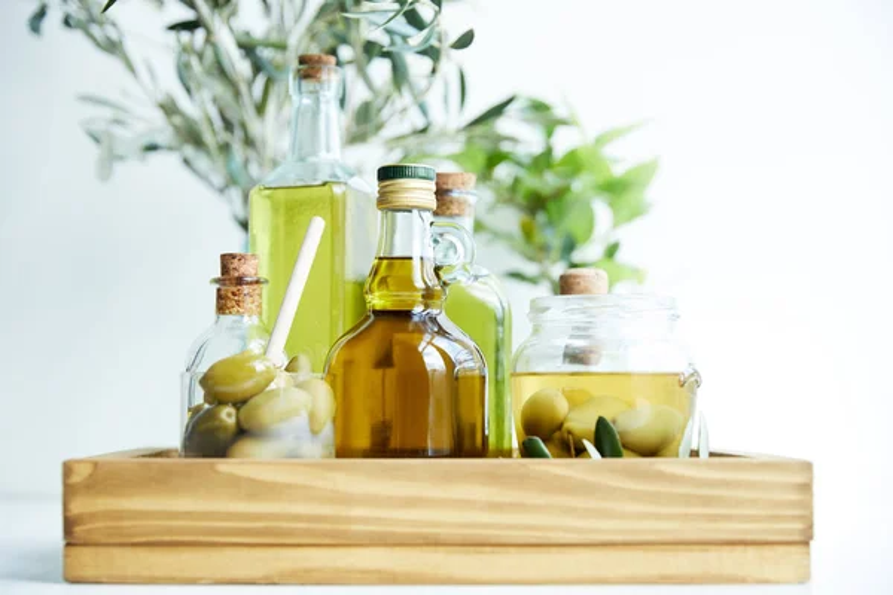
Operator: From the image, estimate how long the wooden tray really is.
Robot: Roughly 15 in.
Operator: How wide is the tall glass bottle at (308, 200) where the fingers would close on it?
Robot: I'd put it at 3 in.
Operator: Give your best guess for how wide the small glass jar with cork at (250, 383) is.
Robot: Best guess: 3 in.
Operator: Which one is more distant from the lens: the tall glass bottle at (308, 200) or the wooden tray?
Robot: The tall glass bottle is further.
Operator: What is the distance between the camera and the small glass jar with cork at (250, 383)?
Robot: 30 in.
